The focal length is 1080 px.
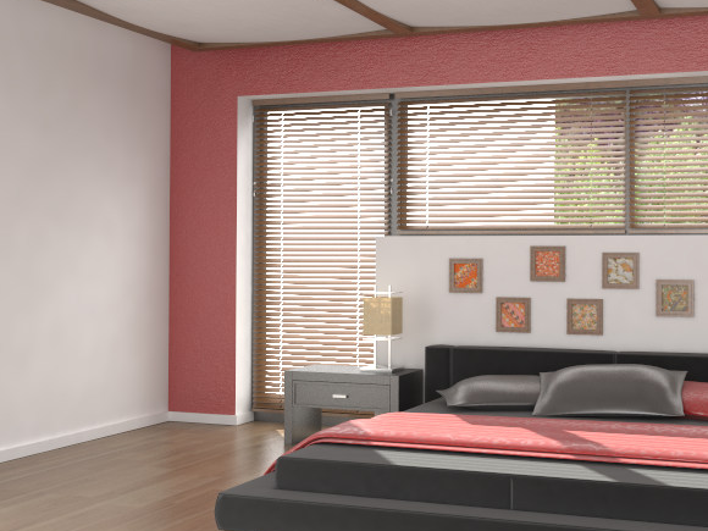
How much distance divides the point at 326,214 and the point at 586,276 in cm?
182

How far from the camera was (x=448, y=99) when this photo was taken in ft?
21.7

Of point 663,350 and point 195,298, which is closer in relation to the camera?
point 663,350

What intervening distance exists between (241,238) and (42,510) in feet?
8.96

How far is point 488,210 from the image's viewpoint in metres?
6.48

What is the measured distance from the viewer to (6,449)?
5.76 meters

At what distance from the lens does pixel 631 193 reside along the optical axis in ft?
20.2

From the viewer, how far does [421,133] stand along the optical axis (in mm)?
6718

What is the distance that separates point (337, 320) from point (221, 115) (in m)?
1.52

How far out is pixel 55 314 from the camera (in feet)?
20.1

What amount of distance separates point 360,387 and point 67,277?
1.77 metres

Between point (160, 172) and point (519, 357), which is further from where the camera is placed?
point (160, 172)

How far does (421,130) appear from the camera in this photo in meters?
6.66

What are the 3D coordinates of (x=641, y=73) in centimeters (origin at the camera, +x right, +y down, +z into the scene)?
(160, -107, 595)

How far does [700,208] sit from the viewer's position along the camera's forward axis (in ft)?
19.6

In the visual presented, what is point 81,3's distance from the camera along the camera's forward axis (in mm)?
5667

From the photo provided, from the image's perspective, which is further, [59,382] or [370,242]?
[370,242]

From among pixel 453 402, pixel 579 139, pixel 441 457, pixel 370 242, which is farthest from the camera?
pixel 370 242

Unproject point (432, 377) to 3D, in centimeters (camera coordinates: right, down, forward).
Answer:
(45, 64, 614)

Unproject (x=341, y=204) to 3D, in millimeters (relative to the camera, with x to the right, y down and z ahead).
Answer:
(-79, -388, 6884)

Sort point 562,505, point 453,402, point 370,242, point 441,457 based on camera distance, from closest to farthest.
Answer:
point 562,505, point 441,457, point 453,402, point 370,242

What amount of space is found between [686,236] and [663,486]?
2462 millimetres

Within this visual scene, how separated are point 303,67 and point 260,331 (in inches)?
67.7
